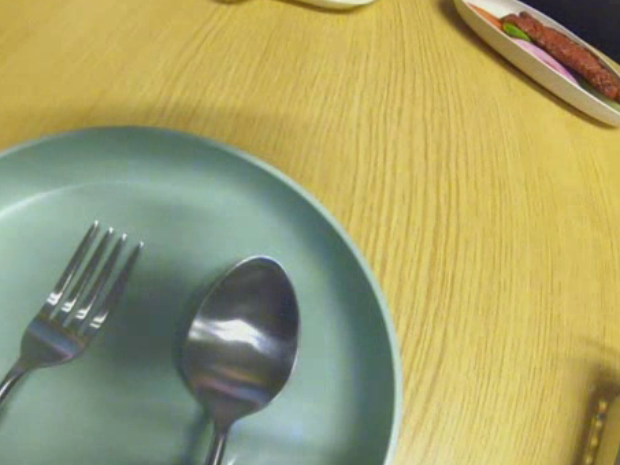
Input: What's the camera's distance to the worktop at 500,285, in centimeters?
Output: I'd estimate 20.4 cm.
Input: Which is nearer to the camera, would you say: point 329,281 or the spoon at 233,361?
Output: The spoon at 233,361 is closer to the camera.
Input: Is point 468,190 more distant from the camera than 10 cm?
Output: Yes
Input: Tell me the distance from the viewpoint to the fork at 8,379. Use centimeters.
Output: 12.3 cm or so.
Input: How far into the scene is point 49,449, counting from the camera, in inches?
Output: About 4.7 in from the camera.
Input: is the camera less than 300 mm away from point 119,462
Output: Yes
